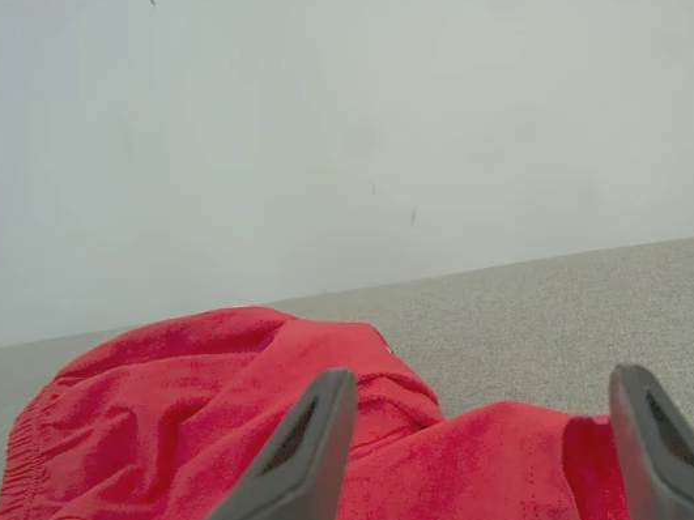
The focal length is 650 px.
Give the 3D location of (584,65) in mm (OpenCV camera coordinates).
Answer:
(213, -177, 579)

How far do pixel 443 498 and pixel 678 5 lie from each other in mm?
513

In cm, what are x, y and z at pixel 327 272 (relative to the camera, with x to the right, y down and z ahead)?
(-1.9, 1.4, 72.1)

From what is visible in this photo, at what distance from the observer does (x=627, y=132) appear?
0.583 meters

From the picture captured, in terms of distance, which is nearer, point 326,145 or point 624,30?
point 624,30

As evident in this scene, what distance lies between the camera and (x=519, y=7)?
1.911 ft

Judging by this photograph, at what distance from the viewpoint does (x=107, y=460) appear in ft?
1.011

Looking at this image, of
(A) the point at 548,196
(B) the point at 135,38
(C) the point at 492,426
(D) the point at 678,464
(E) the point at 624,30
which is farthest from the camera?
(B) the point at 135,38

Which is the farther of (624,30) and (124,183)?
(124,183)

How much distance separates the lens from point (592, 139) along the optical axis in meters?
0.596

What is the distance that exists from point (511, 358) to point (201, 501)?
164 mm

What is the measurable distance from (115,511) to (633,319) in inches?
10.58

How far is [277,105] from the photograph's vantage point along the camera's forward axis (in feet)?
2.219

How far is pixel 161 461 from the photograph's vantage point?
11.80 inches

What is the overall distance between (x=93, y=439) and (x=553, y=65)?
0.481 m

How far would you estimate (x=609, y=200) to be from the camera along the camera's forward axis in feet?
1.995

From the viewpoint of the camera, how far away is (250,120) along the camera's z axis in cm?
69.0

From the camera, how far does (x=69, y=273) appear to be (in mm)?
812

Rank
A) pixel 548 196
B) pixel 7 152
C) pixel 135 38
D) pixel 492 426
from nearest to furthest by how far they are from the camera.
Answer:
1. pixel 492 426
2. pixel 548 196
3. pixel 135 38
4. pixel 7 152

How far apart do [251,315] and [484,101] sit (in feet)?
1.209

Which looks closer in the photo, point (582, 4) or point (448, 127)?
point (582, 4)

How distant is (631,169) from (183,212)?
0.462 meters

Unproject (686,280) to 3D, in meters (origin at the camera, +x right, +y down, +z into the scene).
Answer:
(0.204, 0.008, 0.361)
